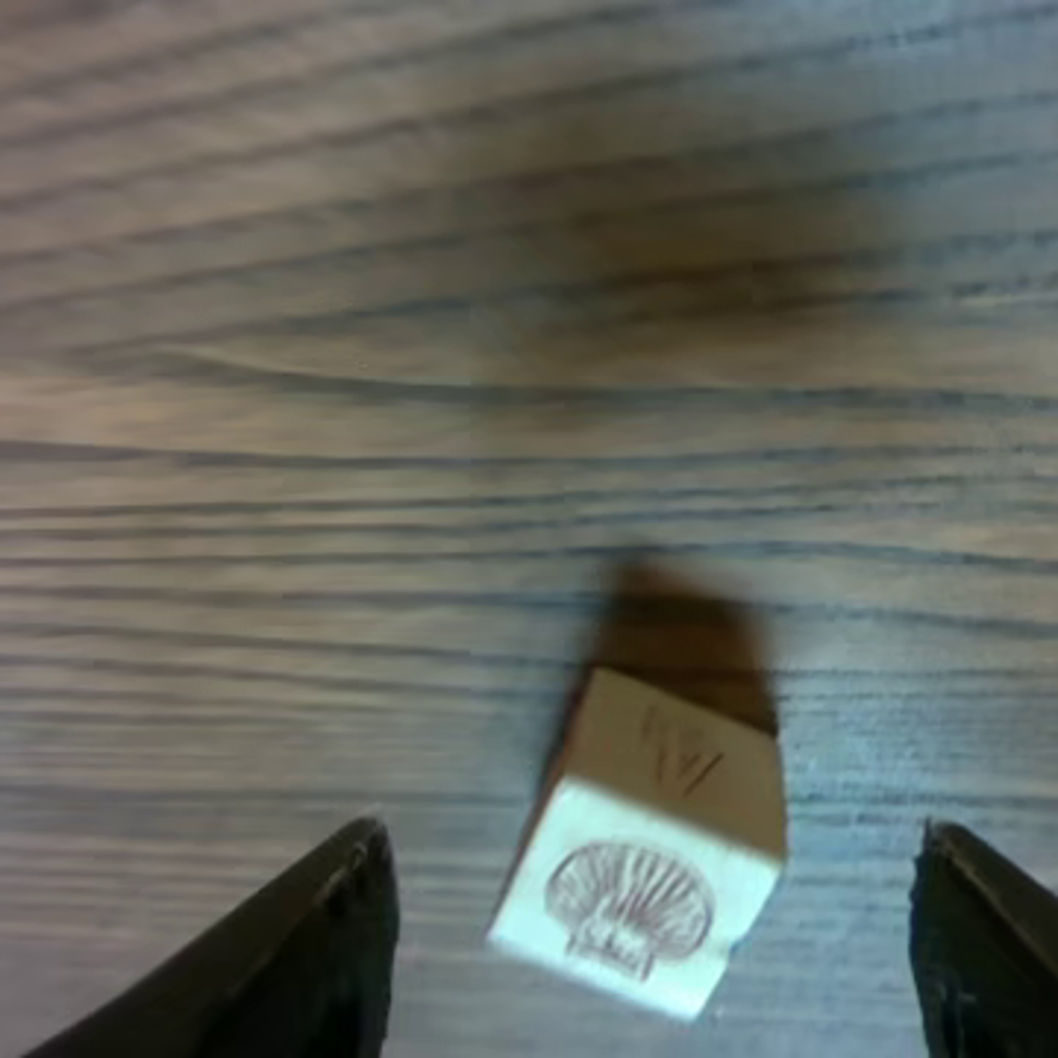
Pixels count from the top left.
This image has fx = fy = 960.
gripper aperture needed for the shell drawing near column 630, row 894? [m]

Approx. 0.020 m

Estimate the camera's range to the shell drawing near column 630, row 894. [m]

Approx. 0.119 m

